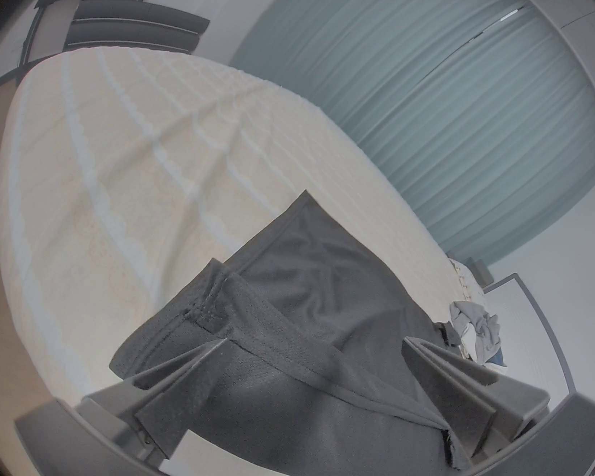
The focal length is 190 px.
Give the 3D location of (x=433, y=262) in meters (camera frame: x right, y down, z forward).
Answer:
(0.582, 0.099, 0.677)

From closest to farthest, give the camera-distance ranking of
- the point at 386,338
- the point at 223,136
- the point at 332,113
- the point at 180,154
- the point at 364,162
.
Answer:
1. the point at 180,154
2. the point at 386,338
3. the point at 223,136
4. the point at 364,162
5. the point at 332,113

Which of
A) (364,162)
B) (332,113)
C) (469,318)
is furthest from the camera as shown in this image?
(332,113)

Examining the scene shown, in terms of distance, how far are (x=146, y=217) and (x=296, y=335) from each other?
152 millimetres

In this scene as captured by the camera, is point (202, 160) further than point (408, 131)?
No

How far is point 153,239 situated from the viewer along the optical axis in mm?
122

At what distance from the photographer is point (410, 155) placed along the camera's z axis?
1.282m

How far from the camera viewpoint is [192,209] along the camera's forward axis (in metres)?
0.155

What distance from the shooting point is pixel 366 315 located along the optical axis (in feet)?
0.671

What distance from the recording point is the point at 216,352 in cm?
7.8

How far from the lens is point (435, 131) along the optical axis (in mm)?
1113

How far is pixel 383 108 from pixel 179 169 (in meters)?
1.622

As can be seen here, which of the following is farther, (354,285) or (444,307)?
(444,307)

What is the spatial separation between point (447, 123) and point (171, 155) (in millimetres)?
1729

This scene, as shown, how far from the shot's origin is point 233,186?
0.207m

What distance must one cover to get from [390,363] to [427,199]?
1.593m

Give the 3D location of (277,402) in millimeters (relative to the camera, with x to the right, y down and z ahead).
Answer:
(-16, 113, 102)

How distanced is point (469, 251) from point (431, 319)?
1600 mm

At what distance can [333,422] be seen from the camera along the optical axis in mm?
108

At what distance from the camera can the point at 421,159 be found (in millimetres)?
1255

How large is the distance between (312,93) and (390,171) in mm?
943

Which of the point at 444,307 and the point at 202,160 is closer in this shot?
the point at 202,160

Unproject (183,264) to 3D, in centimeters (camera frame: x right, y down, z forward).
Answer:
(-8.4, 1.9, 12.7)
